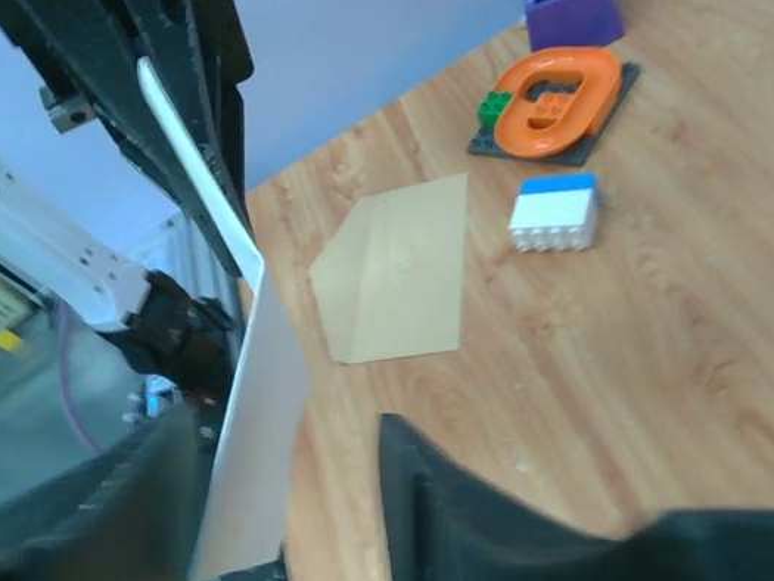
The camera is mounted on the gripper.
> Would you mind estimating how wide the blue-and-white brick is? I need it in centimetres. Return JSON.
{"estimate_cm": 6.8}
